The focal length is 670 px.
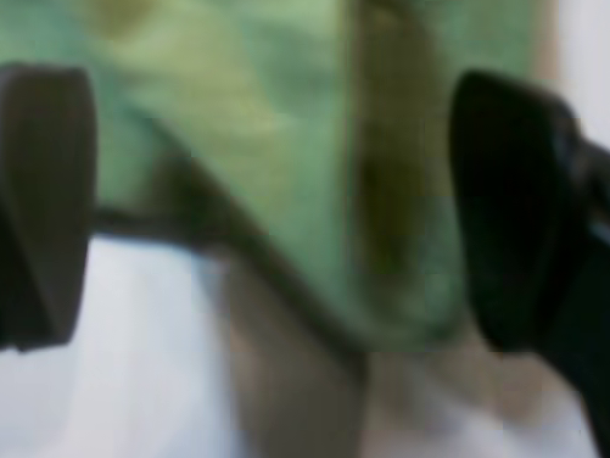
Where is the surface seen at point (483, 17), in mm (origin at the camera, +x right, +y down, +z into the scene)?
(36, -42, 132)

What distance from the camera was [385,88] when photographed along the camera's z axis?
11.3 centimetres

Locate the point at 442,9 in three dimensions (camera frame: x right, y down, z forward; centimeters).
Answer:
(2.6, -4.2, 12.5)

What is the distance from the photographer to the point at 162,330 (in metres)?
0.14

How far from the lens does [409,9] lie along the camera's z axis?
12.0cm

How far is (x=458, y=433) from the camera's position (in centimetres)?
12.9

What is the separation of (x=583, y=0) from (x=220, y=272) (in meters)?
0.09

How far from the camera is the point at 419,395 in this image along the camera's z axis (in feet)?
0.43

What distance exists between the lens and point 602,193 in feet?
0.25

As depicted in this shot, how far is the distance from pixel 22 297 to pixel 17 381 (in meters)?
0.07

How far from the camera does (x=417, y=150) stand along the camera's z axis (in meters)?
0.11

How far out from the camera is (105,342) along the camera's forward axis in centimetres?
13.6

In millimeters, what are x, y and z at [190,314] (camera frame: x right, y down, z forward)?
(-23, 17, 135)

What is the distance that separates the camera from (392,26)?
11.7cm
